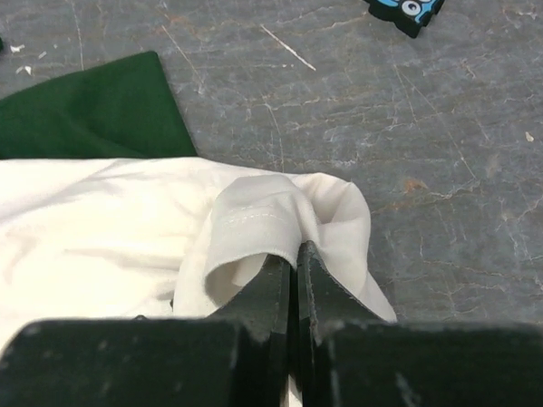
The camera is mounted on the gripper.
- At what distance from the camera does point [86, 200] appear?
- ~0.252 m
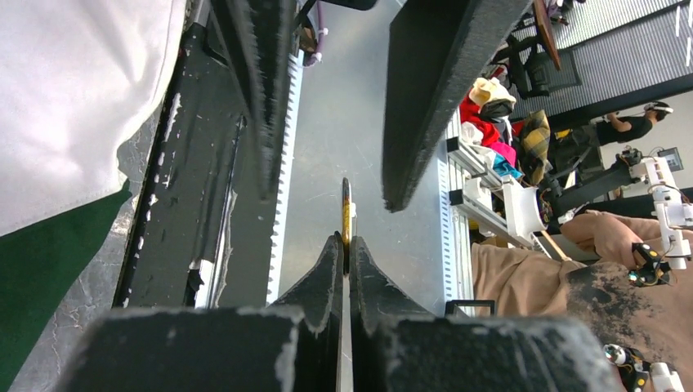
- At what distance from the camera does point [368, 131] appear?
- ~0.503 m
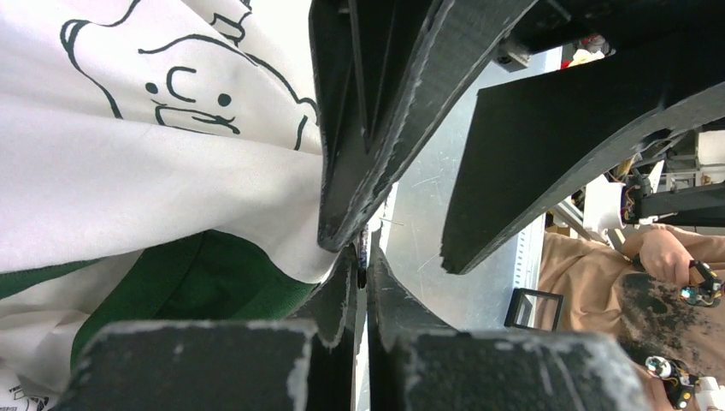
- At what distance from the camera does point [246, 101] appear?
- ~0.235 m
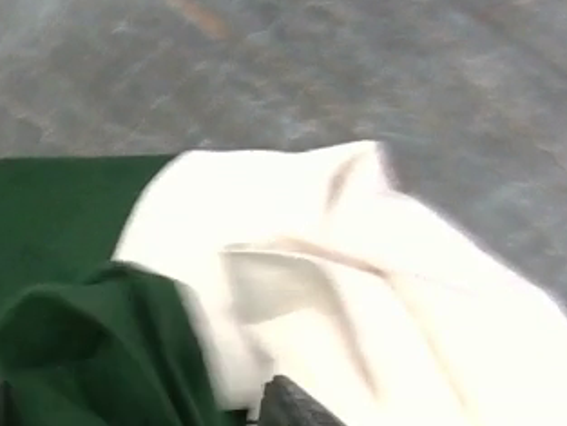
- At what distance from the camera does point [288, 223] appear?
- ~0.268 m
